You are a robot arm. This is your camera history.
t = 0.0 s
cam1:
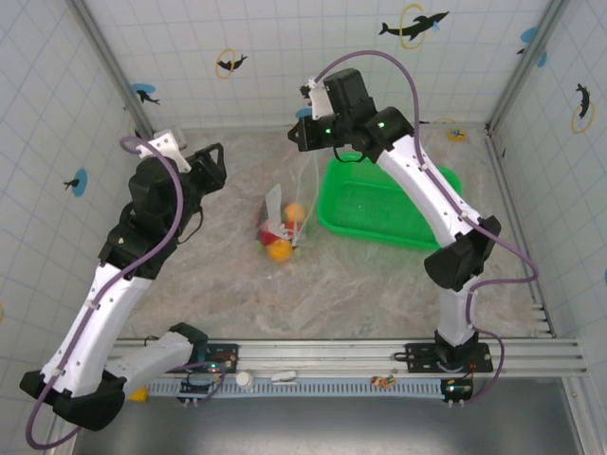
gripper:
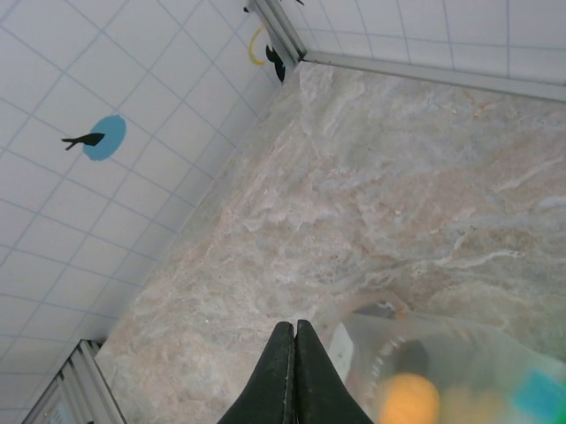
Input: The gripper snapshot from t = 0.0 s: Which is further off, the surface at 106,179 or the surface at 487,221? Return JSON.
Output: {"value": "surface at 106,179"}
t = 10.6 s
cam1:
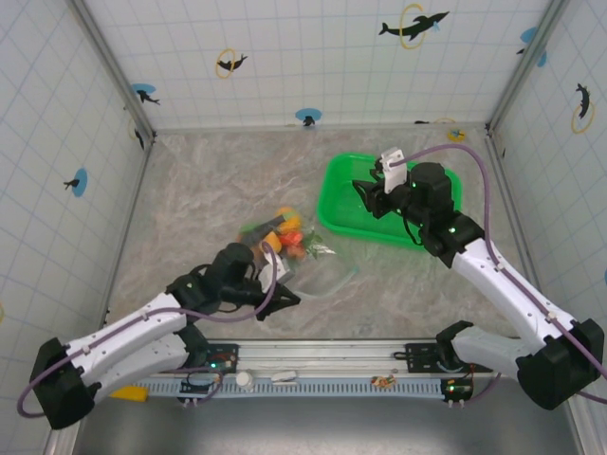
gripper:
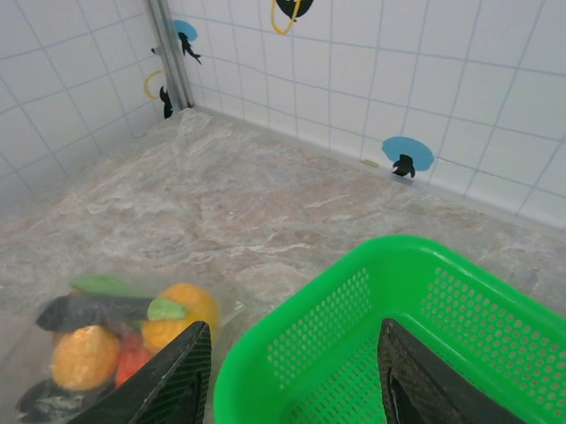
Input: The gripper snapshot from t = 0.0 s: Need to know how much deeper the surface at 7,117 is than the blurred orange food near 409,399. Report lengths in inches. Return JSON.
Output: {"value_in": 6.8}
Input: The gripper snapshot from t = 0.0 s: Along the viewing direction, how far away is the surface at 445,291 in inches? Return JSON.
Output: {"value_in": 15.5}
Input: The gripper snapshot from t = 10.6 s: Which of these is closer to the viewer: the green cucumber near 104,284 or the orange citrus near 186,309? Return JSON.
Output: {"value": "orange citrus"}
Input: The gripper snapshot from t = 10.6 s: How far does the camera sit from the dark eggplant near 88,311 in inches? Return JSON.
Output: {"value_in": 13.7}
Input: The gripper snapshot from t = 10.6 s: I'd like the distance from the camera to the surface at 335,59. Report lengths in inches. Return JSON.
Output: {"value_in": 22.3}
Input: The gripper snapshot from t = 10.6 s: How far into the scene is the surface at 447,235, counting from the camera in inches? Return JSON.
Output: {"value_in": 19.1}
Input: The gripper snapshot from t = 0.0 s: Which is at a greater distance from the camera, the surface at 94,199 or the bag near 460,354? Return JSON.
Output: {"value": "surface at 94,199"}
